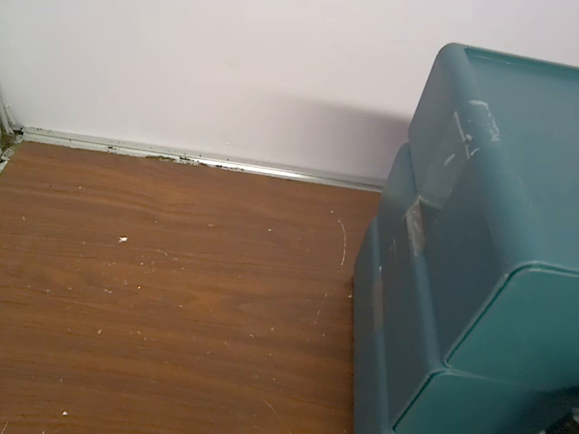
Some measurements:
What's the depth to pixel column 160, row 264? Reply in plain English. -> The camera is separated from pixel column 160, row 264 by 16.8 inches.
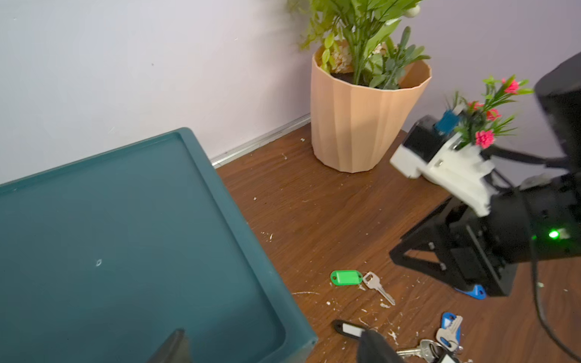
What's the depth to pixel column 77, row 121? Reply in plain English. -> The camera is separated from pixel column 77, row 121 by 12.9 inches.
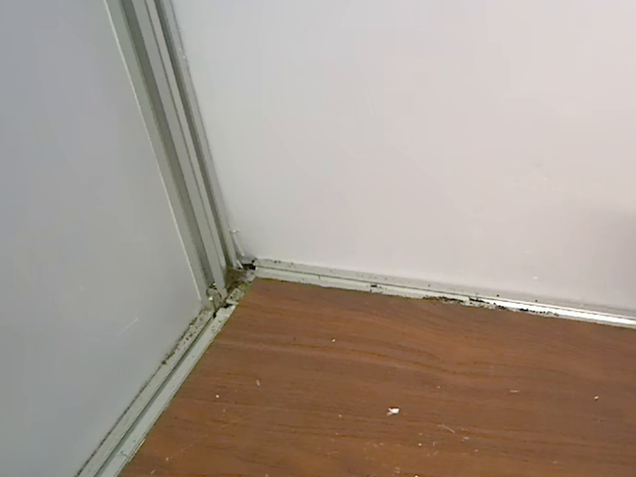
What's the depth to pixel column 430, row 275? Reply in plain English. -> The camera is separated from pixel column 430, row 275 by 23.9 inches.
